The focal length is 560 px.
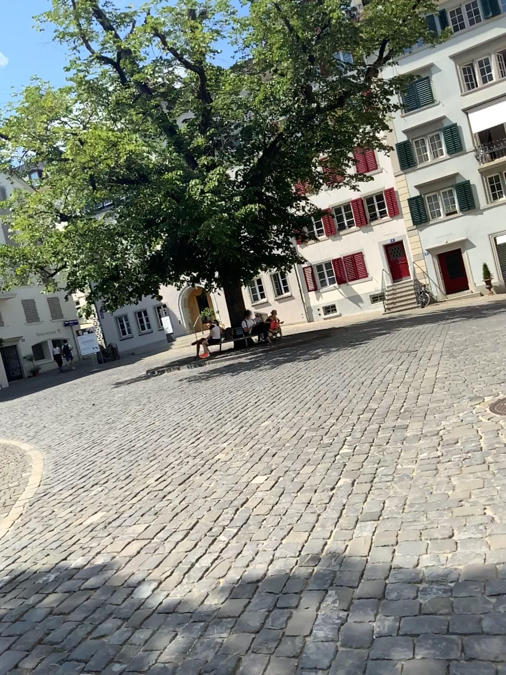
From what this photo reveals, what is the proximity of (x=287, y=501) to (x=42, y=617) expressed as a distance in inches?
65.1

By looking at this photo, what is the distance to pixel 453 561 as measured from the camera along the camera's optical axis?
8.71ft

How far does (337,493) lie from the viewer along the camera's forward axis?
382cm

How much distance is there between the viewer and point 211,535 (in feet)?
11.9

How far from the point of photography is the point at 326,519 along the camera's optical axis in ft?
11.3

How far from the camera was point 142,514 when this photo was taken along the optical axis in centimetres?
428

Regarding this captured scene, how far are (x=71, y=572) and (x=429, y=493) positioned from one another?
7.40 feet

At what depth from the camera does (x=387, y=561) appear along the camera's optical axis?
9.15ft

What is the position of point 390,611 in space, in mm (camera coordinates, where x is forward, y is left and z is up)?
(2369, -572, -1159)

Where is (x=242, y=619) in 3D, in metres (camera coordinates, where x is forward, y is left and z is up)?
(2.59, 0.05, -1.30)

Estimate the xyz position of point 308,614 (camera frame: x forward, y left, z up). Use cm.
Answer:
(250, -24, -124)

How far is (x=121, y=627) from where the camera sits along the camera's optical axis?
2.76 m

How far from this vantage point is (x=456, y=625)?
7.20ft

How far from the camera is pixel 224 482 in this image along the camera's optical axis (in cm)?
461
